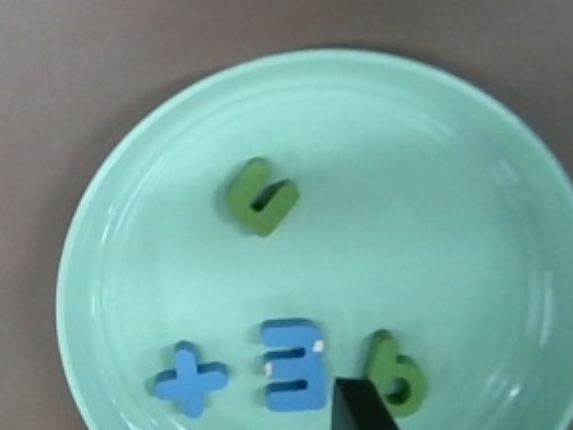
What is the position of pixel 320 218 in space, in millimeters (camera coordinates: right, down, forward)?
(12, 1, 315)

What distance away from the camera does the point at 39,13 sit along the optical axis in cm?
28.6

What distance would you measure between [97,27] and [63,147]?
50 millimetres

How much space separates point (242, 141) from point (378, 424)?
0.587 ft

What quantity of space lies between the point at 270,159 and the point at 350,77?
0.045 meters

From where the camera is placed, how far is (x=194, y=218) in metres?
0.309

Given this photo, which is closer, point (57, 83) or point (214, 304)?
point (57, 83)

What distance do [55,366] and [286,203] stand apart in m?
0.120

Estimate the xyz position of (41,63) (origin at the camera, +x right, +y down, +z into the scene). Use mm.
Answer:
(-95, -59, 291)

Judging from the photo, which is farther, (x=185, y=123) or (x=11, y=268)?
(x=11, y=268)

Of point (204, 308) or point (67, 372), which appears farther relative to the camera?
point (204, 308)

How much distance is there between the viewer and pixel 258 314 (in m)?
0.323

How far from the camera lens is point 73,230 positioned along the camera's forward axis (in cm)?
28.1

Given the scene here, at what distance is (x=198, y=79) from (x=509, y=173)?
4.78 inches

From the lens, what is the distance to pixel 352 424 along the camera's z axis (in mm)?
142

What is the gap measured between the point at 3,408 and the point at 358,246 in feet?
0.540

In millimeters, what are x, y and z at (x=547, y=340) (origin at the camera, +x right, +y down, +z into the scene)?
(98, 47, 325)

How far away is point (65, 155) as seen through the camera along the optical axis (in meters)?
0.302

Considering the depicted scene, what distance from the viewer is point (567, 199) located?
0.297m

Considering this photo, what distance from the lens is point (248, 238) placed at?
31.4 centimetres

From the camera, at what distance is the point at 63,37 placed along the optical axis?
0.289 metres
